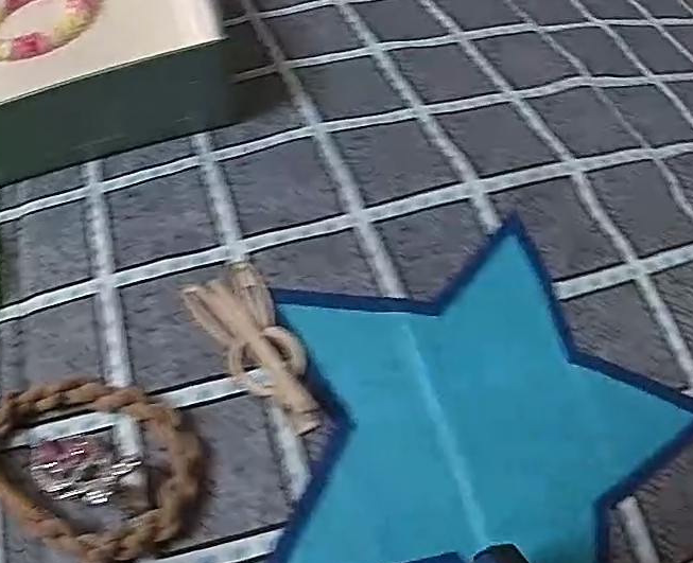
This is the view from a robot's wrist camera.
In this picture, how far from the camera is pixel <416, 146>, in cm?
21.9 centimetres
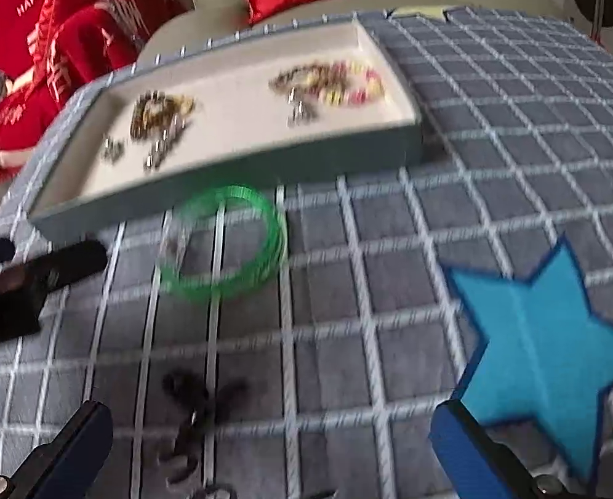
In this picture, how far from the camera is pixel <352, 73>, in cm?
31.6 centimetres
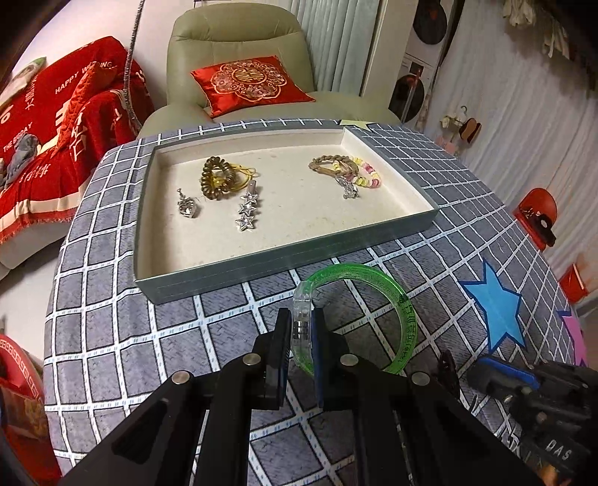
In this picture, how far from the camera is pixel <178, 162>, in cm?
25.9 centimetres
